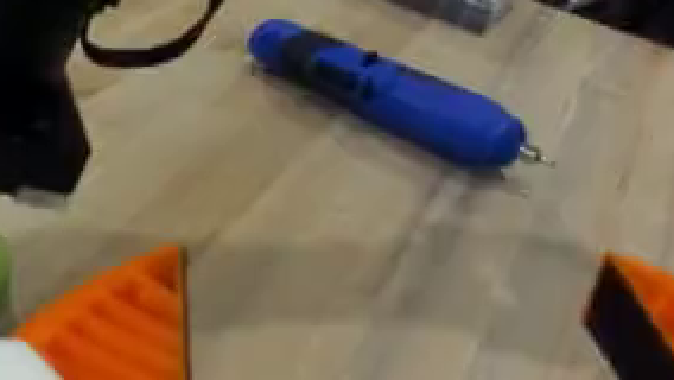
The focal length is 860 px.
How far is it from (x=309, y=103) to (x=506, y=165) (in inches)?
5.58

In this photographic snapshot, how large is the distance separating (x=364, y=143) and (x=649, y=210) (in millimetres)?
201

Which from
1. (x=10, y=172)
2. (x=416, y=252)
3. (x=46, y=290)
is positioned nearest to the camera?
(x=10, y=172)

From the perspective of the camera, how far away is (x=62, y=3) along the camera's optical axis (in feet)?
0.823

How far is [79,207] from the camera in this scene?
1.495ft

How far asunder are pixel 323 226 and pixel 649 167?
0.301 m

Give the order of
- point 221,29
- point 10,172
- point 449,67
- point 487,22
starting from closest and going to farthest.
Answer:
point 10,172 → point 221,29 → point 449,67 → point 487,22

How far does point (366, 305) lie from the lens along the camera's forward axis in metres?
0.458

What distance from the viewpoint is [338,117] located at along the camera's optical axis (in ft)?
2.057

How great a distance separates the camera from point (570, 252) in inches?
22.03

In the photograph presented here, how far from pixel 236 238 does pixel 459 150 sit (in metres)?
0.189

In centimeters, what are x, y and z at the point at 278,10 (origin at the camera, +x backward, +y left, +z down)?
(-76.2, 5.2, -15.5)

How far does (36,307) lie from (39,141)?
150mm

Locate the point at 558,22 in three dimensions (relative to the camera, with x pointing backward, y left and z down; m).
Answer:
(-0.921, -0.215, -0.164)

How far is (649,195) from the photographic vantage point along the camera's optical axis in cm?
65.4

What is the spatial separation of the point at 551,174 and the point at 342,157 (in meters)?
0.158

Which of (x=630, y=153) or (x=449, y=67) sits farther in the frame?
(x=449, y=67)

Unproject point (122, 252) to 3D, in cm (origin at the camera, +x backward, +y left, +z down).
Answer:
(-43.4, 11.0, 3.2)

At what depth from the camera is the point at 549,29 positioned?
90.0 cm

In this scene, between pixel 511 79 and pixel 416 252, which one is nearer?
pixel 416 252

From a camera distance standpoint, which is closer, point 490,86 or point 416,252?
point 416,252

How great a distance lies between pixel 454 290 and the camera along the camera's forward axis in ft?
1.609

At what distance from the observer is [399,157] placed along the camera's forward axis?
0.601 m
